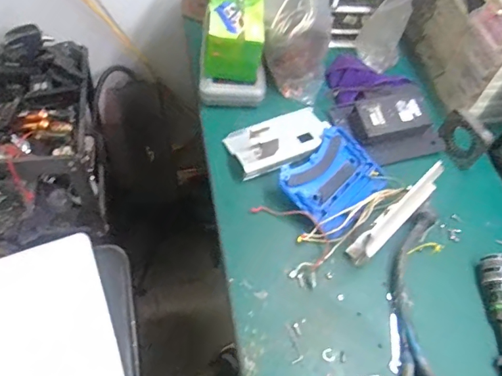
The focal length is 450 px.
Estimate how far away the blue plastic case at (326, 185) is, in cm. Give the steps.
Edges: (298, 208), (365, 150)
Physical span ≈ 16.0 cm
Apparent span = √((365 − 298)² + (208 − 150)²) = 89 px
Distance from the camera = focal length × physical span / apparent span = 450 × 16.0 / 89 = 80.9 cm
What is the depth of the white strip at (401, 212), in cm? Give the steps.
Edges: (444, 166), (352, 260)
Physical span ≈ 21.8 cm
Apparent span = √((444 − 352)² + (260 − 166)²) = 132 px
Distance from the camera = focal length × physical span / apparent span = 450 × 21.8 / 132 = 74.3 cm
